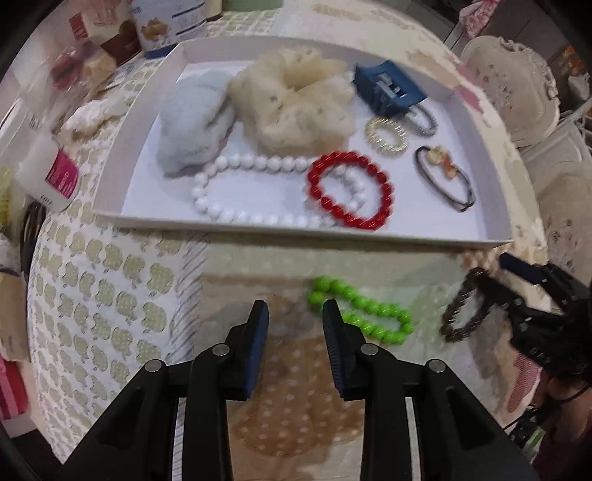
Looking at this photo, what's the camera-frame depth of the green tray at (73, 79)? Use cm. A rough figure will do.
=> No green tray in view.
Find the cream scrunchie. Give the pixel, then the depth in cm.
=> (292, 104), 13 cm
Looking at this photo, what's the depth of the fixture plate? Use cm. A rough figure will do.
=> Not found.
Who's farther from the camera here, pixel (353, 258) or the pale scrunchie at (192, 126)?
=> pixel (353, 258)
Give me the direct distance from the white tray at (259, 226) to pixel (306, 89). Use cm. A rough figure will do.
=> 11
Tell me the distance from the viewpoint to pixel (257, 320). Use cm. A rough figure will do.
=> 10
